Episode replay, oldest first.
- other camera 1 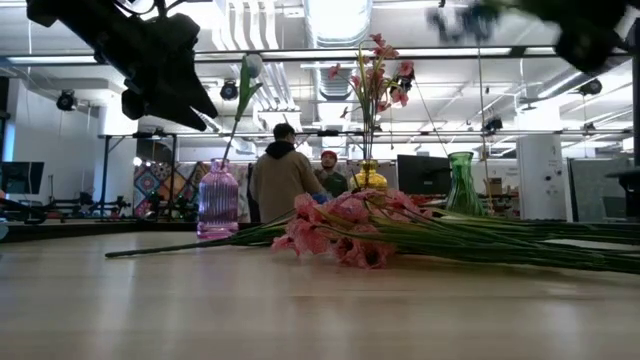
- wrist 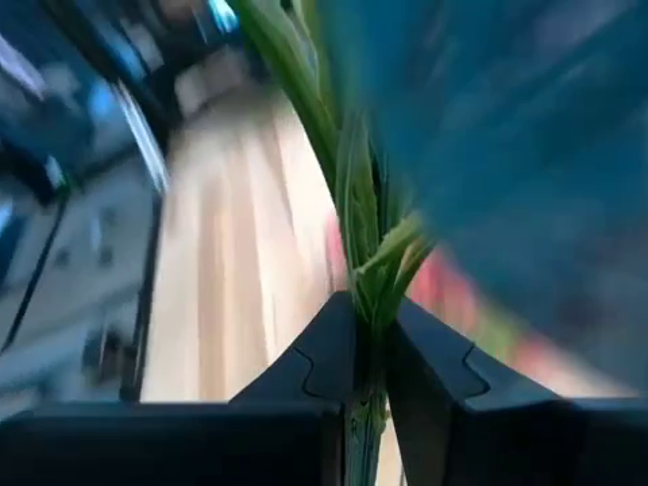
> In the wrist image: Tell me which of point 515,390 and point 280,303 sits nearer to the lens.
Point 515,390.
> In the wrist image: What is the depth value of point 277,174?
0.548 meters.
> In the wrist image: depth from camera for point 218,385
0.395 meters.
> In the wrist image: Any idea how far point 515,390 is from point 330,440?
0.031 meters.
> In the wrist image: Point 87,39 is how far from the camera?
0.610 meters.
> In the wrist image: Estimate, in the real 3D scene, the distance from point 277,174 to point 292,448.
0.525 meters.
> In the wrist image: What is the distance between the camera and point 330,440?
0.042 meters.
